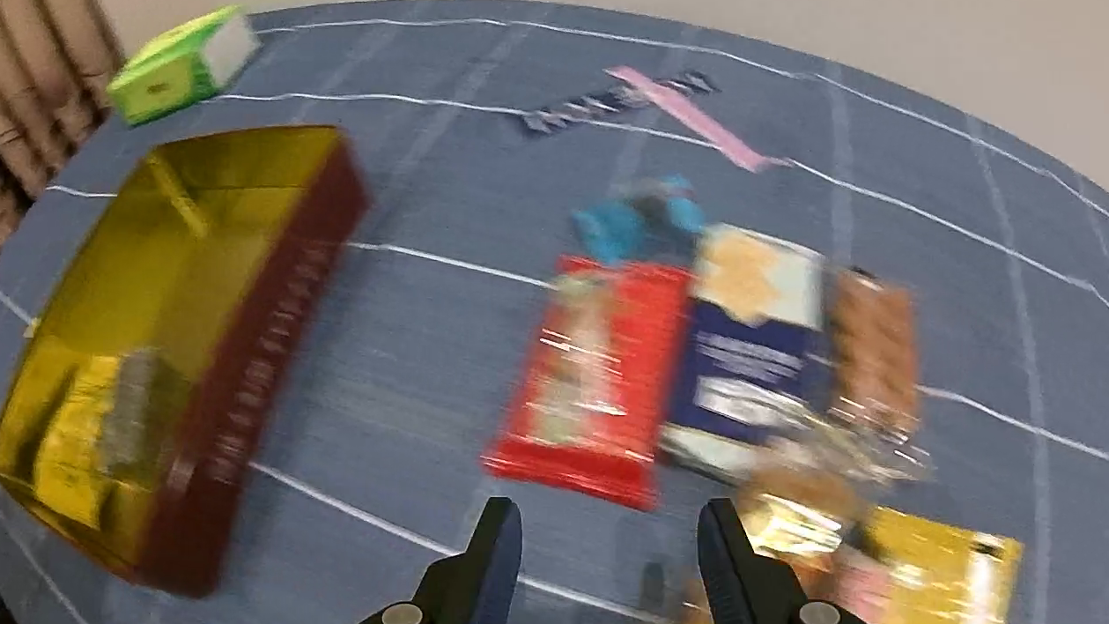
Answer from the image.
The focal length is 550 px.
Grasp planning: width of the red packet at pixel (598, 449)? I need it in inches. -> 2.2 inches or so.
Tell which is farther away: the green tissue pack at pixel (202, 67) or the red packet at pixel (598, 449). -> The green tissue pack is further away.
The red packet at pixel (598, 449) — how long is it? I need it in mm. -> Approximately 91 millimetres.
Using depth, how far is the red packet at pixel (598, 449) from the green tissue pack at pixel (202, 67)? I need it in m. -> Around 0.476 metres.
